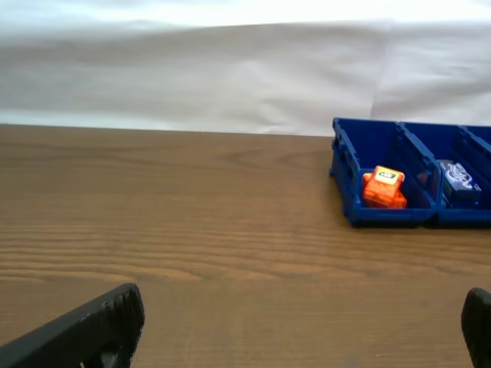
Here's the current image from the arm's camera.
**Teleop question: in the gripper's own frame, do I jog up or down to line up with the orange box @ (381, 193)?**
Down.

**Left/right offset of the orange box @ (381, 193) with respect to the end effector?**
Right: 8.3 centimeters.

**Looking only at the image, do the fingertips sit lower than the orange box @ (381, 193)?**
Yes.

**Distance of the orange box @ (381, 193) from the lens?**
39.6 centimeters.

